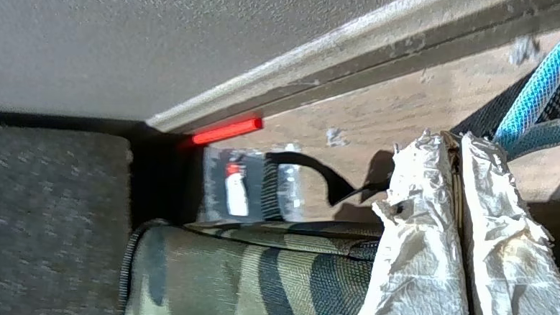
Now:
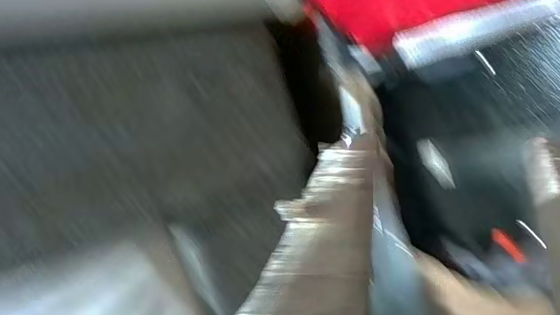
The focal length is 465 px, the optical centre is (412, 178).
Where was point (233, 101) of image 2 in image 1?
[29, 233]
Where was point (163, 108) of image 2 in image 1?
out of view
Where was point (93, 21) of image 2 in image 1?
out of view
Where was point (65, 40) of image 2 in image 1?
out of view
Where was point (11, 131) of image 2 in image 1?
out of view
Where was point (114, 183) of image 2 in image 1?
out of view
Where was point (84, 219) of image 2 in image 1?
out of view
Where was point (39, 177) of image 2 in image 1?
out of view
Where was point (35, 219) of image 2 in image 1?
out of view
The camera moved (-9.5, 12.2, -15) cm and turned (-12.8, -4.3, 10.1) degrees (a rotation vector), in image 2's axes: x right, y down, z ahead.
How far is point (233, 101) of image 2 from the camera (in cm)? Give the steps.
Match in image 1: (29, 233)
Lens distortion: small
Without the rotation = (29, 233) rotated by (12.8, 4.3, -10.1) degrees = (95, 188)
Shift in x = 95 − 233 = -138 px
Pixels from centre = 95 − 412 = -317 px
Depth = (focal length × move right − pixels from centre × move ahead) ÷ shift = (465 × (-9.5) − (-317) × (-15)) ÷ (-138) = (-4417.5 − 4755) ÷ (-138) = -9172.5 ÷ (-138) = 66.5 cm
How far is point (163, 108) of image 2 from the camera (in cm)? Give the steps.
Match in image 1: out of view, so can't triangulate
Depth ≈ 60.4 cm
